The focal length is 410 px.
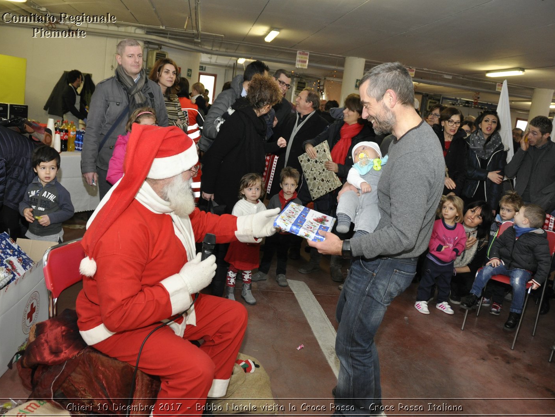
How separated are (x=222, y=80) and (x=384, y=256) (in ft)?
67.3

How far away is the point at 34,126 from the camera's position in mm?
4013

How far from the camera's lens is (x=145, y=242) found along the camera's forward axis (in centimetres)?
193

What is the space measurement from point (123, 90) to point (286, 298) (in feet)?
8.47

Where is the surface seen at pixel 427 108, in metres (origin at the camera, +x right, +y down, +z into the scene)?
(6.56, -4.38, 18.12)

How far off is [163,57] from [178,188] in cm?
1179

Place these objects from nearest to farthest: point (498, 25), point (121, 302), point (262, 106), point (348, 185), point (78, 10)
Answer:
point (121, 302) < point (348, 185) < point (262, 106) < point (498, 25) < point (78, 10)

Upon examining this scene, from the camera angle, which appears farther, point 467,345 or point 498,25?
point 498,25

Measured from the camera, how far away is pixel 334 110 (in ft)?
18.3

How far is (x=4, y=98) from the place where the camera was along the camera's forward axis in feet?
23.7

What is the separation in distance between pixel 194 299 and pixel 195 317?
12 centimetres

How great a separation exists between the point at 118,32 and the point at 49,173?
32.8ft

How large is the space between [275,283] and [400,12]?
19.0ft

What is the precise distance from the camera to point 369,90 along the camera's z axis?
6.71 ft

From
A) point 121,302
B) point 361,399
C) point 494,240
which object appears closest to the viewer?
point 121,302

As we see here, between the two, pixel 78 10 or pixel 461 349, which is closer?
pixel 461 349

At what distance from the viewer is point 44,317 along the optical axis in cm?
302

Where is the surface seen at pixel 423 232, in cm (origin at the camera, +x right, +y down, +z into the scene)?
(75, 12, 213)

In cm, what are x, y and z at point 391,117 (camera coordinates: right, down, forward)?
(57, -45, 205)

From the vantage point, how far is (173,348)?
6.24 ft

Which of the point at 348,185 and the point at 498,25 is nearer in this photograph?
the point at 348,185

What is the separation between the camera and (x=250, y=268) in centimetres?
399

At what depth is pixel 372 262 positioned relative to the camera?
220 centimetres
